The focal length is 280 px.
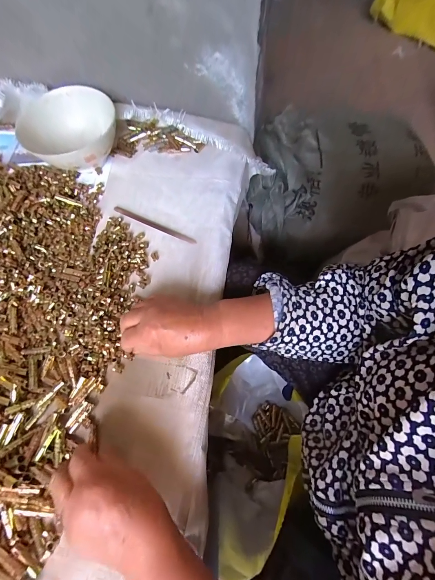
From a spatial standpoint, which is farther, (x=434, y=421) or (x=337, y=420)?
(x=337, y=420)

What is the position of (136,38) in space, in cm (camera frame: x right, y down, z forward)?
(-11.2, -34.9, 38.3)

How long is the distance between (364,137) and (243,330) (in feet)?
2.64

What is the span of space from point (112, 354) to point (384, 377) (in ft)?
1.04

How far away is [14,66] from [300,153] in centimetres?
60.5

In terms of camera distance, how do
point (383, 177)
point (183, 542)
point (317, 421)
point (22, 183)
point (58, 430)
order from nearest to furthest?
point (183, 542), point (58, 430), point (317, 421), point (22, 183), point (383, 177)

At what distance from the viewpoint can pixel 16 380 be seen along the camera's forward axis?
1.165 feet

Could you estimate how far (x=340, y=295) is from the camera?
0.33m

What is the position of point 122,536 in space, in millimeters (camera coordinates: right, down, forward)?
(-80, 208, 233)

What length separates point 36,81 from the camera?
0.46 metres

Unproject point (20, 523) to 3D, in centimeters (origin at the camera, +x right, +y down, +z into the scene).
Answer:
(-21.6, 25.6, 30.3)

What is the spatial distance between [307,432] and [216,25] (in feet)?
1.79

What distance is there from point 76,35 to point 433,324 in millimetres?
578

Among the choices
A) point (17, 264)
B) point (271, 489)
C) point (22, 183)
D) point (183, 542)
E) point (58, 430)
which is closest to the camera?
point (183, 542)

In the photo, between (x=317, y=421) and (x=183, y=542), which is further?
(x=317, y=421)

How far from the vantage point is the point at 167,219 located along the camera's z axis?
0.43 metres

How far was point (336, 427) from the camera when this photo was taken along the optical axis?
337 mm

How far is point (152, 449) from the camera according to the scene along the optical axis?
0.32m

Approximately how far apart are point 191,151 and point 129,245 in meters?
0.20

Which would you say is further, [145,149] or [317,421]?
[145,149]

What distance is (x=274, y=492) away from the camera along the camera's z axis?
1.696ft

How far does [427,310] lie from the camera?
0.797ft

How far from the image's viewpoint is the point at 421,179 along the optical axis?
848 mm
